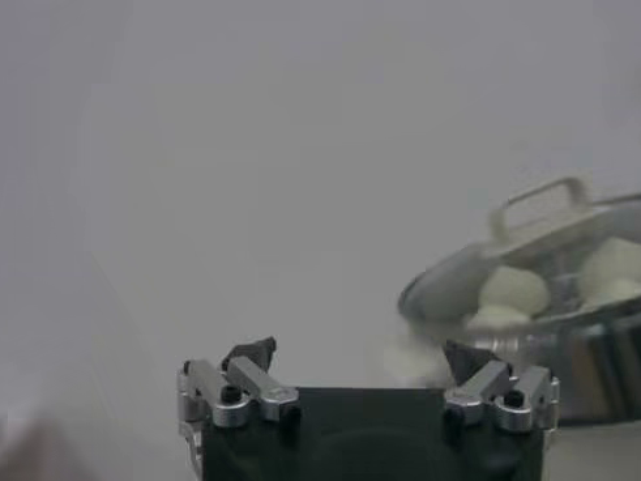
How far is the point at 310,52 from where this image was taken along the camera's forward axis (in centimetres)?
54.8

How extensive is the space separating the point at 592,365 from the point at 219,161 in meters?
0.47

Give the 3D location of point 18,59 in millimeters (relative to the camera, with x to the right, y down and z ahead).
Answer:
(-377, -226, 555)

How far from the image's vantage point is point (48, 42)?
0.55 meters

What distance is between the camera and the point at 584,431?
25.5cm

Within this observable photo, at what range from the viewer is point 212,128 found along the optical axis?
1.836 feet

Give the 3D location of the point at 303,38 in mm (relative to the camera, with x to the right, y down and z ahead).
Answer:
(-21, -255, 547)

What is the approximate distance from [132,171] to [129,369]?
26.3 cm

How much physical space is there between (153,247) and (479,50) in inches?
19.49

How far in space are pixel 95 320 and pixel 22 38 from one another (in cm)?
36.7

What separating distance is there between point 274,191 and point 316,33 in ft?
0.68

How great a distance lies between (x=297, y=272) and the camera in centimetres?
57.4

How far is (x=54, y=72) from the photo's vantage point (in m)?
0.56

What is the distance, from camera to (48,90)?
0.56 meters

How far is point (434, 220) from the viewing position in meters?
0.56

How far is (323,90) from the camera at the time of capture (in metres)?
0.55

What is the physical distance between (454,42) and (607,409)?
461 millimetres

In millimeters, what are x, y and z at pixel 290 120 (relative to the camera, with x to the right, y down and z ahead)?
(-38, -153, 556)
